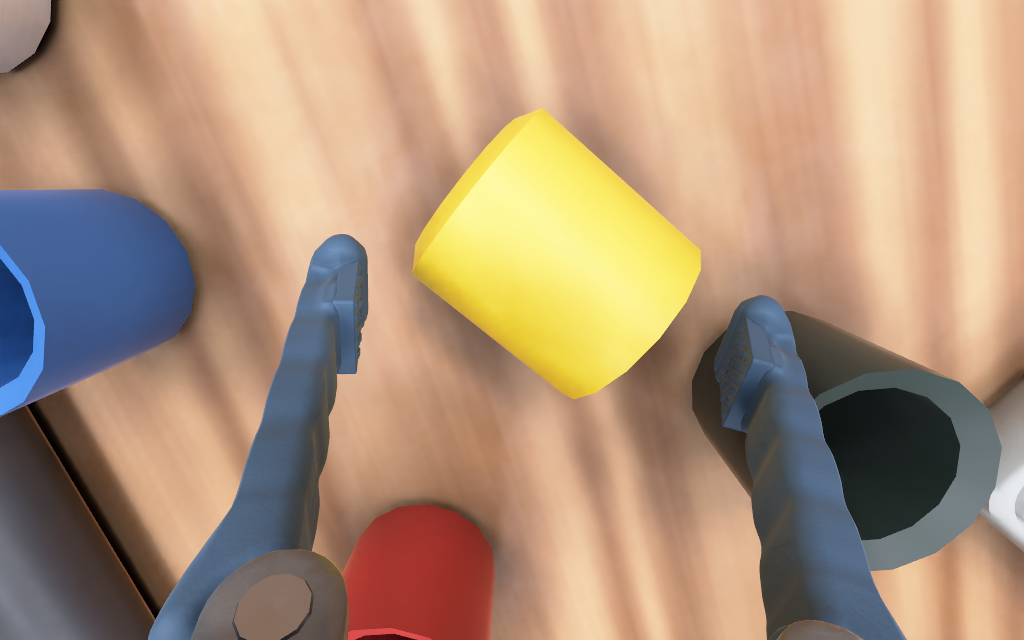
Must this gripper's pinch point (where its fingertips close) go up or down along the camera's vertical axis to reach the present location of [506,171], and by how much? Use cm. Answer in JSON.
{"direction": "up", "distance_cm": 3.6}

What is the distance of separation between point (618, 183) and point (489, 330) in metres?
0.06

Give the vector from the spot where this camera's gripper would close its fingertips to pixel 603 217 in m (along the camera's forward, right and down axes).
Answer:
(-0.030, 0.014, -0.025)

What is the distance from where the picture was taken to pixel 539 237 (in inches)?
5.55

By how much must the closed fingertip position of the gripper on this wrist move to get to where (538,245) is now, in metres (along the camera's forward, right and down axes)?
(-0.034, -0.005, -0.016)

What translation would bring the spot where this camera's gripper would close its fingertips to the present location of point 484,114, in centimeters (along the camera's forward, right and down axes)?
(2.4, -2.4, -7.7)

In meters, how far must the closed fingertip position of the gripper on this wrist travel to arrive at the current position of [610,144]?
0.08

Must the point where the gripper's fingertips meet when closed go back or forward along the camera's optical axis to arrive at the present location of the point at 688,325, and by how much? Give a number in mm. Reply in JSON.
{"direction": "forward", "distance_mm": 44}

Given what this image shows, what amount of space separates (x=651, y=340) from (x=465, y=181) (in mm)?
72

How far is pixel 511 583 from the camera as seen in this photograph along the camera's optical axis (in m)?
0.26

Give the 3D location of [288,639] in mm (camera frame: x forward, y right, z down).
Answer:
(61, -28, 39)

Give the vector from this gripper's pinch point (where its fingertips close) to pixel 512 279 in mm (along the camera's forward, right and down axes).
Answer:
(-31, -12, -6)

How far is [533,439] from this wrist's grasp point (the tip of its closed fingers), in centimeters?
8.7

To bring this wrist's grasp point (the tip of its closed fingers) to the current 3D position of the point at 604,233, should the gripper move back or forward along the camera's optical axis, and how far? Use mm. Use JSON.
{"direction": "back", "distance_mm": 32}

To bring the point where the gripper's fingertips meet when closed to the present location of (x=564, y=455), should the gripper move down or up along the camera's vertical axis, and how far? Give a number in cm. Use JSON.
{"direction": "down", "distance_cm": 7.1}

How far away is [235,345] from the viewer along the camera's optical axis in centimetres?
22.8

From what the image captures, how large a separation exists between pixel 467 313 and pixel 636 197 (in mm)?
67

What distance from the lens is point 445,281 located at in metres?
0.16

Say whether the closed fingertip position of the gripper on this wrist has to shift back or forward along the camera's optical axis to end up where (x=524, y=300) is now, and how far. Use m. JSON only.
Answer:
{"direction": "back", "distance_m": 0.028}

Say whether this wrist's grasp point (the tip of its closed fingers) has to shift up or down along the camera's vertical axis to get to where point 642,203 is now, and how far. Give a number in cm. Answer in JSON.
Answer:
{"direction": "up", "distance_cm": 3.2}
